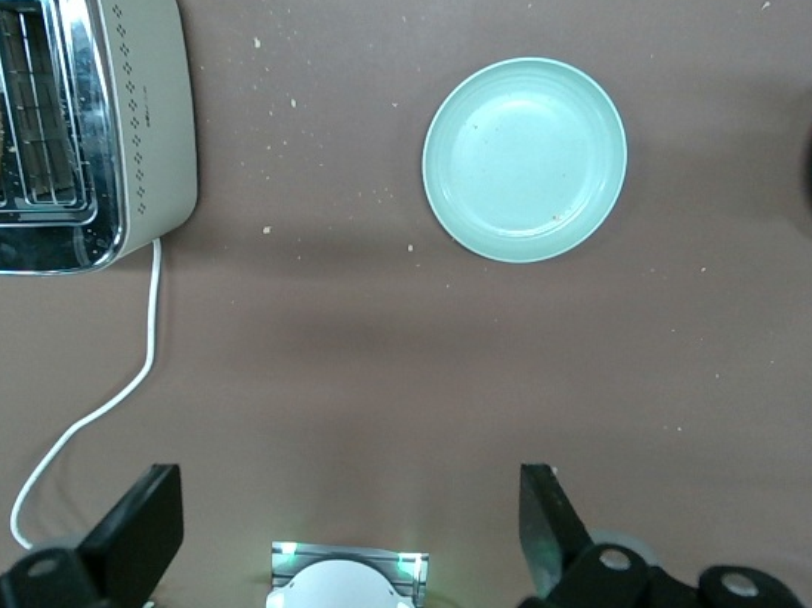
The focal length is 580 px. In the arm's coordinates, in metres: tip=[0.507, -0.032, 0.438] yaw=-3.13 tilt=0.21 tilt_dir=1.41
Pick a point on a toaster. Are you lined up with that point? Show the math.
Toaster: pixel (77, 30)
Where the gripper would land: (393, 194)
Gap right in the picture: about -0.204 m
Gap up in the picture: about 0.148 m
Picture right, in the arm's axes = (cos(yaw), sin(yaw)) = (cos(-3.13), sin(-3.13)) = (-1.000, -0.012)
Picture up, in the arm's axes = (-sin(yaw), cos(yaw)) = (0.012, -1.000)
Move = gap right * picture right + gap up * picture up = -0.204 * (-1.000, -0.012) + 0.148 * (0.012, -1.000) = (0.206, -0.146) m
Target = tip + move = (0.507, -0.032) + (0.206, -0.146) = (0.713, -0.178) m
Length of the move = sqrt(0.206^2 + (-0.146)^2) = 0.252 m
Lined up (within 0.02 m)? 0.252 >= 0.02, so no
